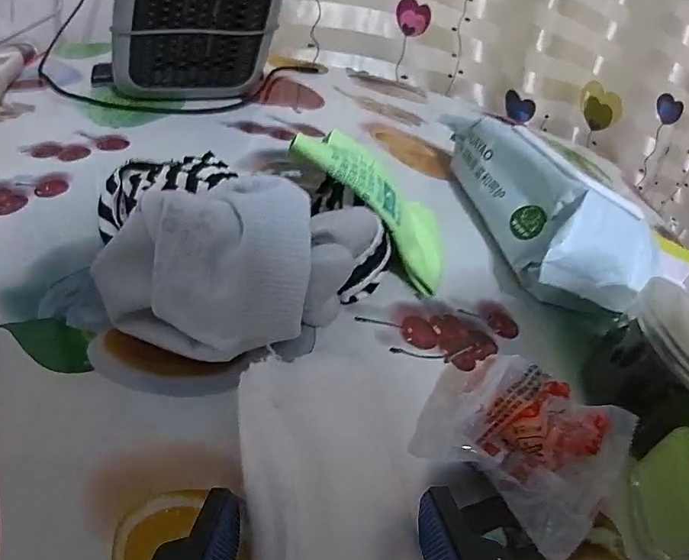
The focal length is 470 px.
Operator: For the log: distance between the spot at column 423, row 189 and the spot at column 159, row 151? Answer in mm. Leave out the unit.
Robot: 168
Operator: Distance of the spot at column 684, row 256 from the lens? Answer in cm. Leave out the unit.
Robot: 34.6
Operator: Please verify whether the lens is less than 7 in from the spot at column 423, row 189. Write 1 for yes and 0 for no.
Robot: 0
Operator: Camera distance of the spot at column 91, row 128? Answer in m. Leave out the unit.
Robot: 0.272
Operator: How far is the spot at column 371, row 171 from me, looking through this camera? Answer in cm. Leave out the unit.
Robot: 20.3
